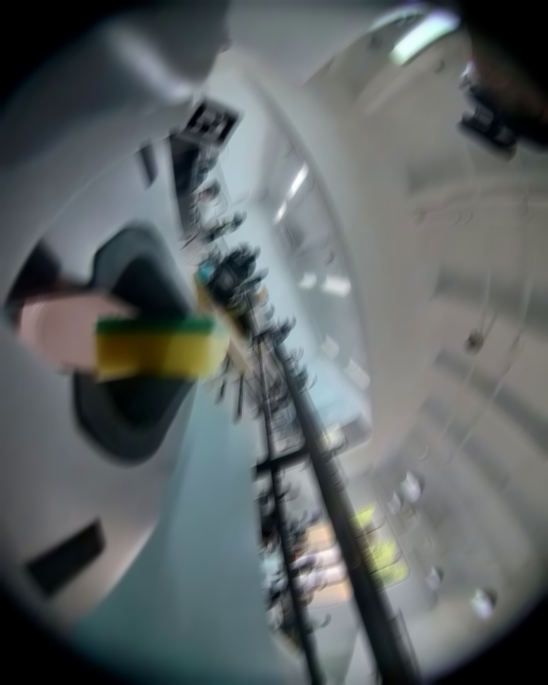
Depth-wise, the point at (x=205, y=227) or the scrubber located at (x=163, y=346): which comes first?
the scrubber located at (x=163, y=346)
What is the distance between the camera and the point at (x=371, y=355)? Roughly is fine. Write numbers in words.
two hundred thirty-three centimetres
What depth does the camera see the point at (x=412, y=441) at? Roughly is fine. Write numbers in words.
three hundred sixty-one centimetres
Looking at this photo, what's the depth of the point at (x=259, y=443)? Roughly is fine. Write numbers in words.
two hundred eighty centimetres
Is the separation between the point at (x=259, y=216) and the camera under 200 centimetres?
no
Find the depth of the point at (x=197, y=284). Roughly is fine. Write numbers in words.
eighty-three centimetres
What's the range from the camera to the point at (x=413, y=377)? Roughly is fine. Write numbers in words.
two hundred seventy-one centimetres
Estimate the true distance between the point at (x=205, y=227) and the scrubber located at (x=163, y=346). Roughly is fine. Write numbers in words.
three hundred eighty-four centimetres
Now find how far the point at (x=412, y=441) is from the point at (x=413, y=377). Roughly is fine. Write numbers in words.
two hundred seventy-eight centimetres
